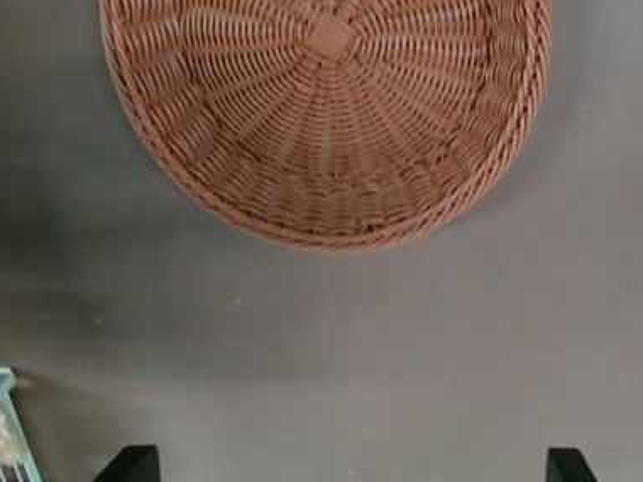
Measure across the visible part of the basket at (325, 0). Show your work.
Real span ≈ 29.1 cm
Edges: (105, 41), (550, 41)
Span in pixels = 550 - 105 = 445 px
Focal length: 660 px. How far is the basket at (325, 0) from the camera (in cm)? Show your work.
Depth = focal length × real span / span in pixels = 660 × 29.1 / 445 = 43.2 cm
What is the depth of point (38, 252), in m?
0.567
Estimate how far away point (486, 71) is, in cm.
45.8
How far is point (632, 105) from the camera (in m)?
0.478
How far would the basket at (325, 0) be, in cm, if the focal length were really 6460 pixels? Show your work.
Depth = focal length × real span / span in pixels = 6460 × 29.1 / 445 = 422.4 cm
